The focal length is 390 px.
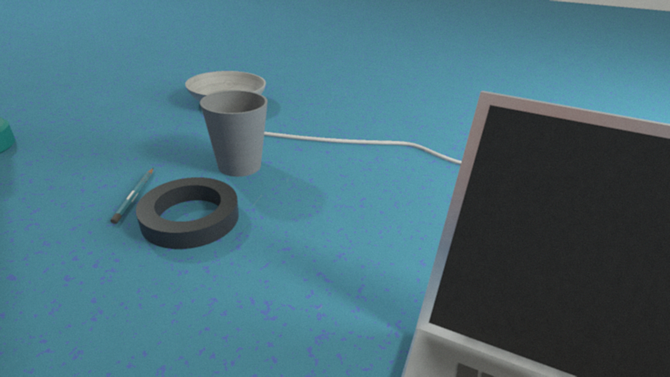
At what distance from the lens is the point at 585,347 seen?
1.006 feet

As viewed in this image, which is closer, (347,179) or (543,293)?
(543,293)

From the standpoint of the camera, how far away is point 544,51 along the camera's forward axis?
1378mm

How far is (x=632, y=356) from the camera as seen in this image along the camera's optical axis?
296mm

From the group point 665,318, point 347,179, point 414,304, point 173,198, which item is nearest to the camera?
point 665,318

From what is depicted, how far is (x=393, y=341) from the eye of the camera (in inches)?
13.97

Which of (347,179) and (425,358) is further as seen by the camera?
(347,179)

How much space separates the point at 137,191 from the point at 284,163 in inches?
8.24

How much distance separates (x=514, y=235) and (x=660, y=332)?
0.12m

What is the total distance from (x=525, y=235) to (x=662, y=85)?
1161mm

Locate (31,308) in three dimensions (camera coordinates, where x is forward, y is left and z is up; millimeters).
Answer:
(362, 279, -110)

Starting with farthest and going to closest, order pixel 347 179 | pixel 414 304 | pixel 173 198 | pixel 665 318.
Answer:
pixel 347 179
pixel 173 198
pixel 414 304
pixel 665 318

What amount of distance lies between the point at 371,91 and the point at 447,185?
40.8 centimetres

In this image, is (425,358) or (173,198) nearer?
(425,358)

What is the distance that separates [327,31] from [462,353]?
134.4 centimetres

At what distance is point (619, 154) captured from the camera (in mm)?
273

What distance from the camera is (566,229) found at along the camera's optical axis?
294 mm

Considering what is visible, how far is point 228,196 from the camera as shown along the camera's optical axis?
1.603 feet

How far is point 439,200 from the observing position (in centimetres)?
55.3

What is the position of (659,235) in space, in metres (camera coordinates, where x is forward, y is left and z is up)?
(0.274, -0.225, -0.033)

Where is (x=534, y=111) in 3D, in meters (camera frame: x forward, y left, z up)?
(0.286, -0.145, 0.056)

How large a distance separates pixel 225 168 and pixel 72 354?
0.30 metres

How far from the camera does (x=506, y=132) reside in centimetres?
29.5
